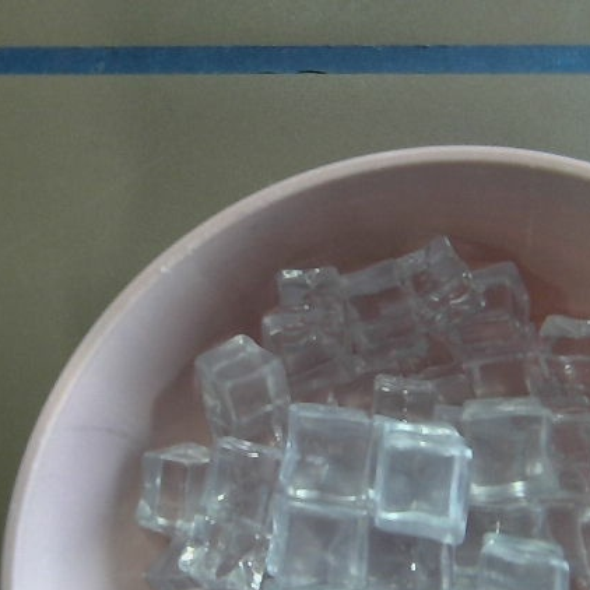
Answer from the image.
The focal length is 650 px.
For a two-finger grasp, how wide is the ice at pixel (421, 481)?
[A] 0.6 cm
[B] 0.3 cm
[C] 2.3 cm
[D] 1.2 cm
C
